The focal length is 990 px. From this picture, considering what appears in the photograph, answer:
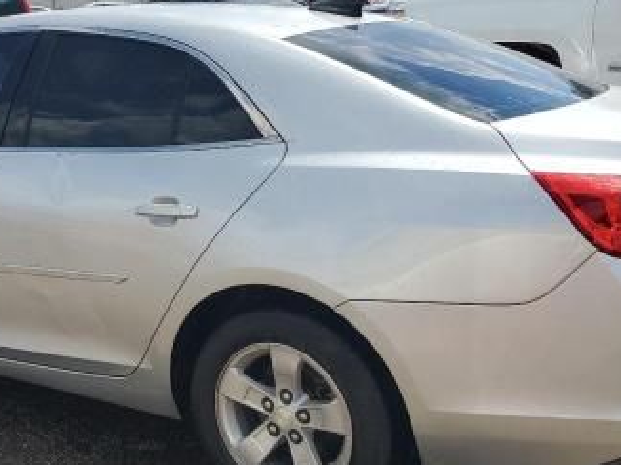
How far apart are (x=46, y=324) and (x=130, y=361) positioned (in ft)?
1.25

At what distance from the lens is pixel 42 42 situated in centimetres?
358

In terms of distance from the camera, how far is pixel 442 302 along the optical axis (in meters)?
2.66

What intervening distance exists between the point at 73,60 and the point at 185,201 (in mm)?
835

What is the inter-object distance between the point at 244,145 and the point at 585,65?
12.3 ft

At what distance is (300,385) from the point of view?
293cm

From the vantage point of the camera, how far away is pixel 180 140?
315 centimetres

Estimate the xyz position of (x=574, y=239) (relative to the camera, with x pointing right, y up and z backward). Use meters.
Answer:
(0.66, -0.02, -2.57)

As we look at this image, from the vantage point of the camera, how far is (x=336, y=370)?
2.82 meters

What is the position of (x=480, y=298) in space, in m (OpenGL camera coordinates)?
(0.44, -0.17, -2.63)

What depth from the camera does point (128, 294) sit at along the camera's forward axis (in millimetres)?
3155

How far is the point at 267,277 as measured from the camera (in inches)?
112

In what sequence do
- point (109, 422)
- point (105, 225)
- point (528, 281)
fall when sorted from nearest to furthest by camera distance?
point (528, 281) → point (105, 225) → point (109, 422)

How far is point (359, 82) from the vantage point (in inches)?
117

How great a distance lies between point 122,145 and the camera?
325cm

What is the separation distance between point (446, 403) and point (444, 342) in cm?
18

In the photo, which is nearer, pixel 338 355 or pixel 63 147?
pixel 338 355

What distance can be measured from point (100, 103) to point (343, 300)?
1.20 metres

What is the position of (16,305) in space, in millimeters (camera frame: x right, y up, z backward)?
(-1051, -262, -3459)

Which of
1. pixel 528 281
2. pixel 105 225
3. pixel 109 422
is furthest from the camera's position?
pixel 109 422

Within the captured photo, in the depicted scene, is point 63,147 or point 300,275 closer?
point 300,275

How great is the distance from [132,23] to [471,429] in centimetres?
178
